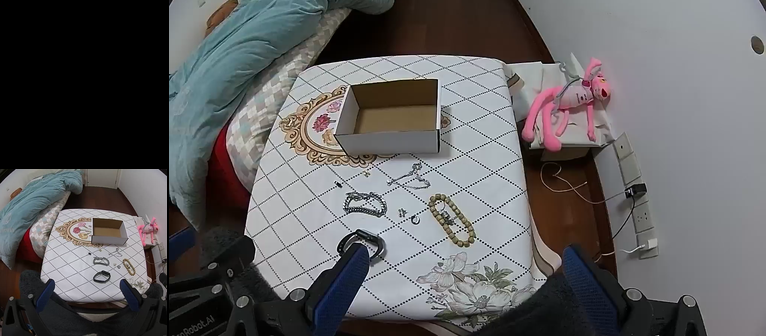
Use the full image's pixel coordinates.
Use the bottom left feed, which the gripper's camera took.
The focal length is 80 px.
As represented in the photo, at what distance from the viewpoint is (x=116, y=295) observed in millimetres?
298

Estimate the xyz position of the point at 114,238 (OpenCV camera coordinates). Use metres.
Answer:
(0.147, -0.067, 0.350)

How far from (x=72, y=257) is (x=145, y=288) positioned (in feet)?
1.421

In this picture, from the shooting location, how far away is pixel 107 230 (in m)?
0.439

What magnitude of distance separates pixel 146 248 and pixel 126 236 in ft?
2.317

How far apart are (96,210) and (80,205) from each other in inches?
37.21

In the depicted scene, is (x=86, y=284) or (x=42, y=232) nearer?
(x=86, y=284)

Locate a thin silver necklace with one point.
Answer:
(115, 252)

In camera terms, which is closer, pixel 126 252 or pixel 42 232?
pixel 126 252

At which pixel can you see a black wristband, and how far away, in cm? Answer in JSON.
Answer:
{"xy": [101, 278], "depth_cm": 33.7}

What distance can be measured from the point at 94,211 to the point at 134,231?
309 millimetres

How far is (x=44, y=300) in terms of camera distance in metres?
0.072

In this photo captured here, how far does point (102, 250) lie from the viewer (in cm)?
39.2

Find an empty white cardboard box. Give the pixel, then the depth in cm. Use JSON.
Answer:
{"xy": [108, 232], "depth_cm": 43.2}

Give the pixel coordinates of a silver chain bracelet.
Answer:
(101, 261)

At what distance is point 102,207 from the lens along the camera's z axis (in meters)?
1.216

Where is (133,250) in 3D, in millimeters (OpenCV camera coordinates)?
(279, -14, 383)

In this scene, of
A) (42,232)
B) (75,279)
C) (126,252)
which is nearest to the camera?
(75,279)

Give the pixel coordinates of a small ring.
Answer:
[118,267]

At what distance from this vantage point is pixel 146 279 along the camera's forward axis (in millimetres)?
308

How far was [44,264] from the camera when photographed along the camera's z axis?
37.5 cm

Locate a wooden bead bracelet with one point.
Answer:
(129, 266)

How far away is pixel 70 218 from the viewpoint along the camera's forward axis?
1.617ft
